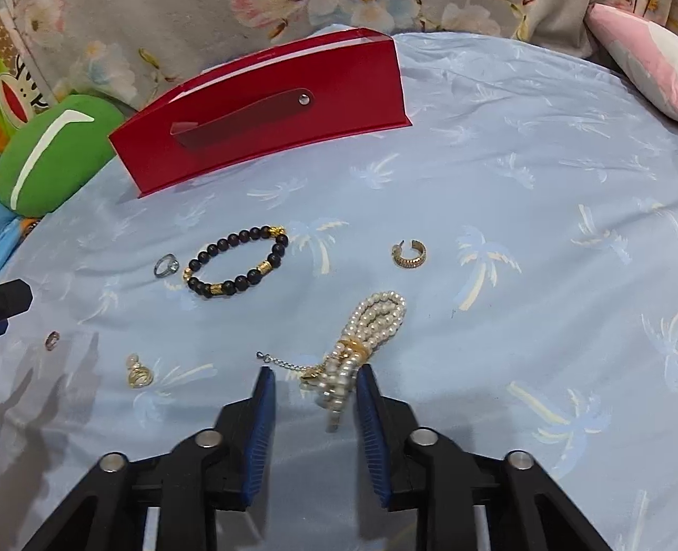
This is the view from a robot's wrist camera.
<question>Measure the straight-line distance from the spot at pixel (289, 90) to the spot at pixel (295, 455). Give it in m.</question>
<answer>0.293 m</answer>
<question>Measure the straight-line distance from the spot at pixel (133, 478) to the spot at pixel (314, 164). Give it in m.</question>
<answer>0.264 m</answer>
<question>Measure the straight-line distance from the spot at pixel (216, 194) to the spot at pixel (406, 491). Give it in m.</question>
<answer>0.281 m</answer>
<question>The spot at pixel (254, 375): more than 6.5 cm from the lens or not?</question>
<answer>yes</answer>
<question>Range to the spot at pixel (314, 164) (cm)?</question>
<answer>27.4 cm</answer>
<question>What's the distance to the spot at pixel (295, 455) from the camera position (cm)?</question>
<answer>11.1 cm</answer>
